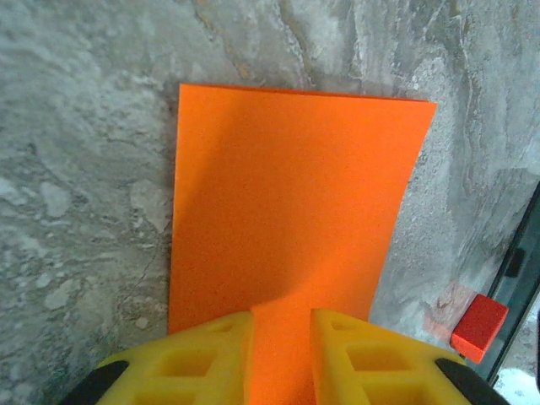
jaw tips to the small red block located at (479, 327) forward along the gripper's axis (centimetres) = 18
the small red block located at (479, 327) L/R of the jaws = right
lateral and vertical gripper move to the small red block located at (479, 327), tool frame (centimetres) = right: 20, then down: 18
